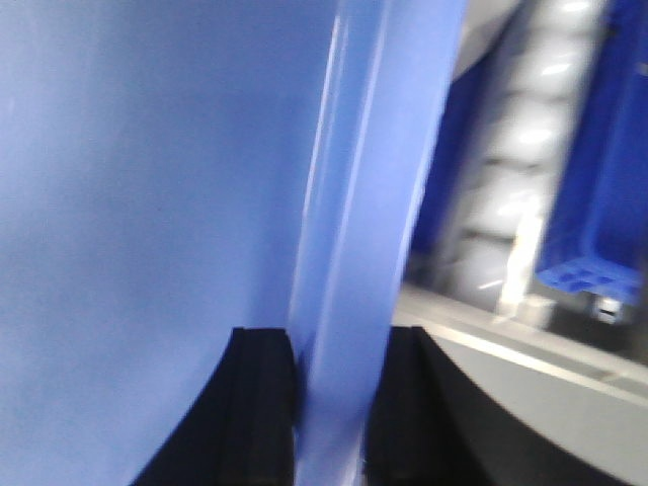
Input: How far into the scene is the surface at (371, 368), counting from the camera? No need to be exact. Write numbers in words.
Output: Ninety-five millimetres
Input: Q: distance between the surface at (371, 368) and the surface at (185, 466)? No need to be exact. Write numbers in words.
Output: Thirty-nine millimetres
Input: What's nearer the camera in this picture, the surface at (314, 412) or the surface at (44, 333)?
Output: The surface at (314, 412)
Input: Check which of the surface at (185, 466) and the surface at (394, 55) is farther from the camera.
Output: The surface at (394, 55)
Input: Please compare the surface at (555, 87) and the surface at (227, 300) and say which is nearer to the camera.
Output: The surface at (227, 300)
